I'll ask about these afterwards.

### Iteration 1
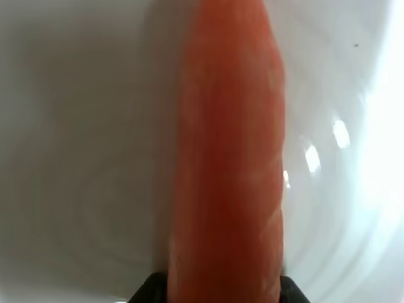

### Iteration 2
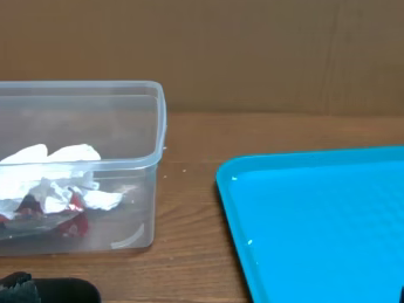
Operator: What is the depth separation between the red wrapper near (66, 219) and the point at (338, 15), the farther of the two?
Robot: Approximately 0.236m.
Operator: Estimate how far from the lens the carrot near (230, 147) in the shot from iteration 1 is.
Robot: The carrot near (230, 147) in the shot from iteration 1 sits about 0.067m away.
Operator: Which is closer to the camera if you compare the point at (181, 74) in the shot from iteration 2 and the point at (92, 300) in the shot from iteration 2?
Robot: Pretty sure it's the point at (92, 300) in the shot from iteration 2.
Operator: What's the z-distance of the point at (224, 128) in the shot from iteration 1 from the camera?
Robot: Roughly 0.066m from the viewpoint.
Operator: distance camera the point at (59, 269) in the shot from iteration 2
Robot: 0.325m from the camera.
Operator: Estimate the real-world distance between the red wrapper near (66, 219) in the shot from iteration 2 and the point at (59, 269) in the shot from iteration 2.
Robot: It comes to 0.048m.
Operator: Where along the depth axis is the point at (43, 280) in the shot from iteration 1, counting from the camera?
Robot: Depth: 0.092m.
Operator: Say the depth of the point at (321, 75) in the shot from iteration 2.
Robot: I'd estimate 0.595m.
